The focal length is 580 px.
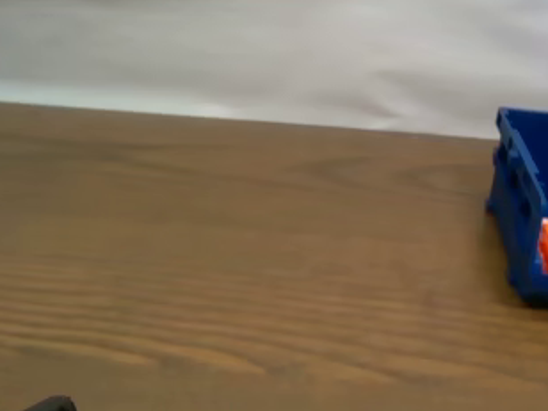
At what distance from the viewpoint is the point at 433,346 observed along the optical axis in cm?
33.7

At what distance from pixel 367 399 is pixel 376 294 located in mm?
90

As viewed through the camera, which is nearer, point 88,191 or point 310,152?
point 88,191

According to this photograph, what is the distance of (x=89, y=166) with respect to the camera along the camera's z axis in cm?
53.8

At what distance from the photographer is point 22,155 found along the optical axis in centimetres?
55.5

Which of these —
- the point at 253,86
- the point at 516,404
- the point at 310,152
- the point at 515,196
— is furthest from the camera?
the point at 253,86

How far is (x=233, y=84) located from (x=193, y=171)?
0.13m

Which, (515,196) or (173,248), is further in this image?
(173,248)

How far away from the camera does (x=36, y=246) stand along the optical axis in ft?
1.42

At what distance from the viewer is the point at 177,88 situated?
2.071 feet

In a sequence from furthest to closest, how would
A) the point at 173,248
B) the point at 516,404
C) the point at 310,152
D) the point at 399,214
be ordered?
1. the point at 310,152
2. the point at 399,214
3. the point at 173,248
4. the point at 516,404

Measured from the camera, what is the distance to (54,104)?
2.181 ft

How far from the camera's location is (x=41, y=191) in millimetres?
500

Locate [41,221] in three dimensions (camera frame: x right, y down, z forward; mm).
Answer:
(-173, 13, 462)

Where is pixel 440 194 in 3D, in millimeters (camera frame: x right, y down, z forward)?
(147, -9, 494)

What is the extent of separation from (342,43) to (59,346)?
381 millimetres

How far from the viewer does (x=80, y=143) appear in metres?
0.58

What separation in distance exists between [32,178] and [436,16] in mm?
391

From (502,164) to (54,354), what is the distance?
335 millimetres

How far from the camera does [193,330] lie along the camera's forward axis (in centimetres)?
35.5

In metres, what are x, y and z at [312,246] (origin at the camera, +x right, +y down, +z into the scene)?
(0.030, 0.031, 0.430)

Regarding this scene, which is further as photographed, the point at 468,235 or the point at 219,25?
the point at 219,25

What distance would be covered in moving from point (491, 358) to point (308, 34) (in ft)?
1.22
